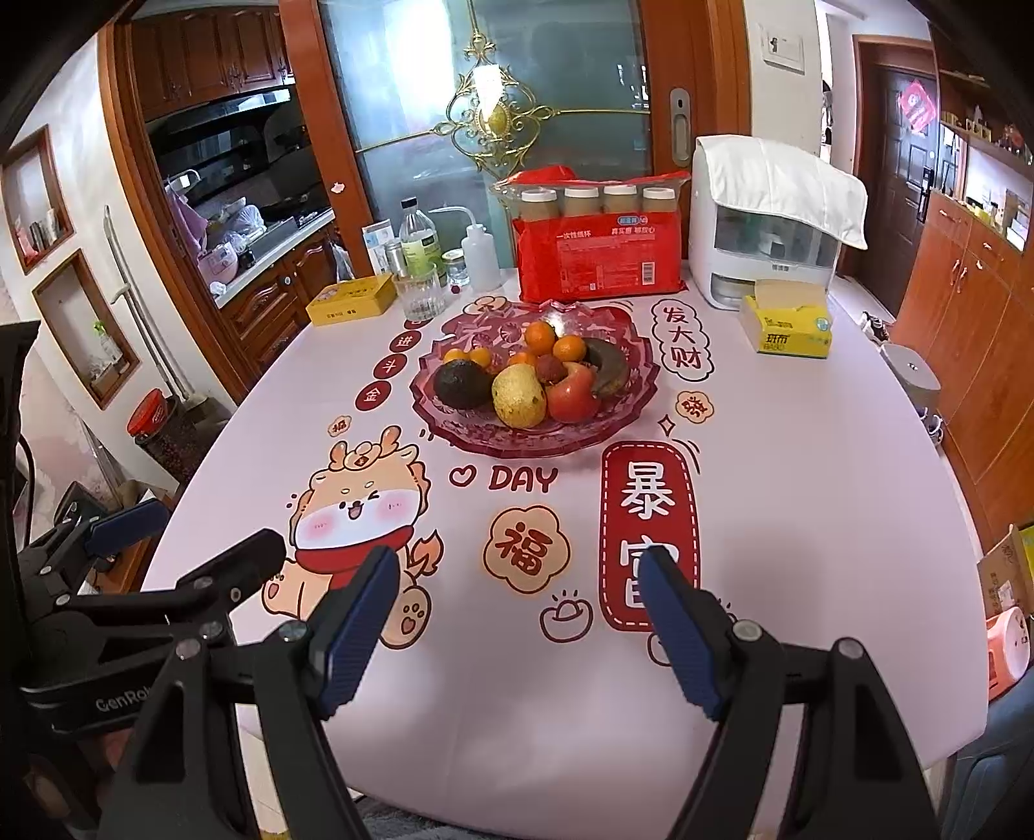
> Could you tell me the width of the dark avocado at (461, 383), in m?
0.06
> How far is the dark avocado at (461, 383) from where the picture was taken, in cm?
42
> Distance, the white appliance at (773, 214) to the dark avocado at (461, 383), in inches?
20
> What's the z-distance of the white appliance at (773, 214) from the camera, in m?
0.40
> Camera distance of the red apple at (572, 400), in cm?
41
